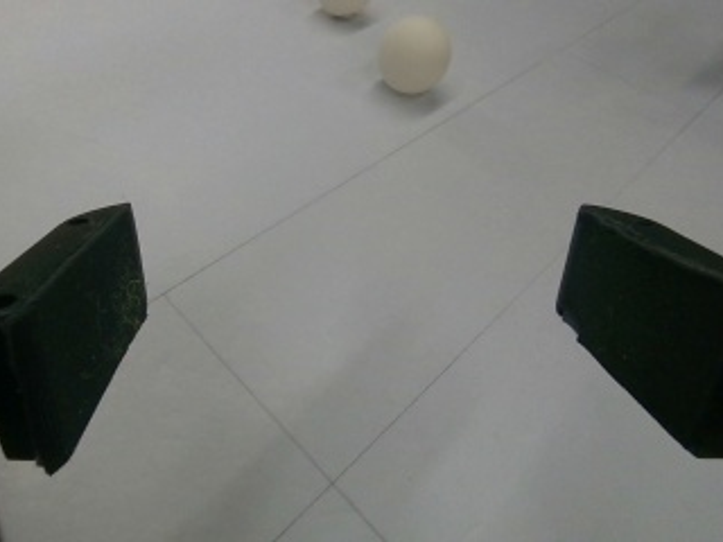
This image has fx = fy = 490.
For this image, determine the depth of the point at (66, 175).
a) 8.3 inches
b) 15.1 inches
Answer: a
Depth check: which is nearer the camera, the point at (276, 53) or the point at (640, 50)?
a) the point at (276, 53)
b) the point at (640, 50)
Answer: a
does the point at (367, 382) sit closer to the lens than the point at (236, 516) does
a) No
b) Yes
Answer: a
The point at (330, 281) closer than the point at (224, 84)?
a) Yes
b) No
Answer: a
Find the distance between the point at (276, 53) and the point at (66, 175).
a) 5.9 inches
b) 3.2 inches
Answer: a
